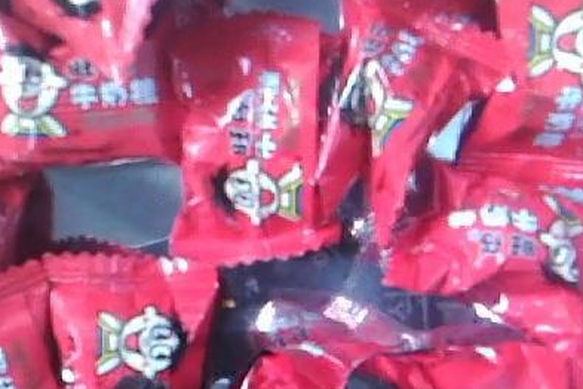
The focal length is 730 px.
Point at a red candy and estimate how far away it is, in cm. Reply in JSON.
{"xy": [248, 67], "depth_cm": 11.9}
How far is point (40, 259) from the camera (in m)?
0.137
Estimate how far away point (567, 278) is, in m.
0.118
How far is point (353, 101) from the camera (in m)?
0.113
